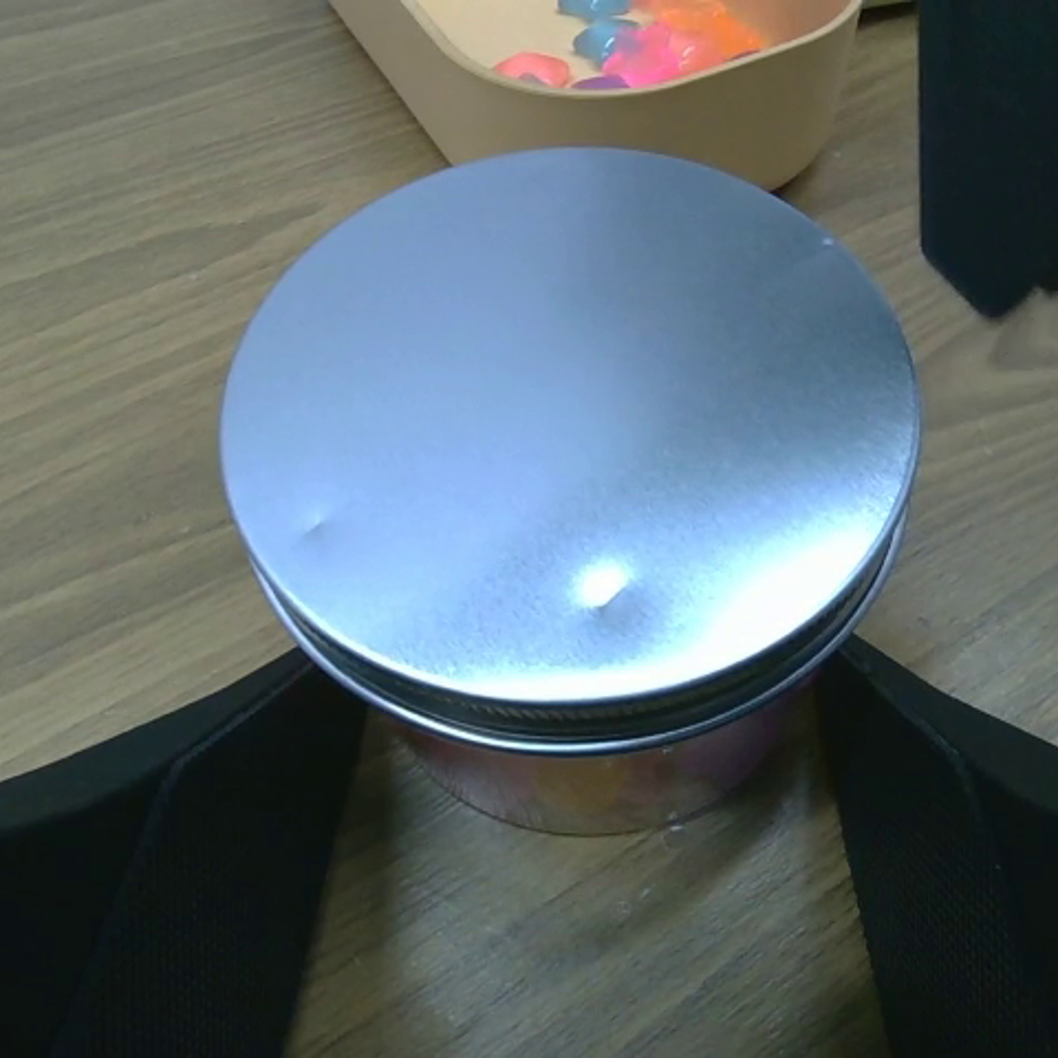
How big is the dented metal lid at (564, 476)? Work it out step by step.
True size ≈ 8.0 cm
Edges: (354, 691), (813, 223)
Apparent size = √((813 − 354)² + (691 − 223)²) = 656 px
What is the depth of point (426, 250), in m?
0.110
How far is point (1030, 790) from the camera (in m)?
0.078
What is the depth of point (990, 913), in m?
0.079
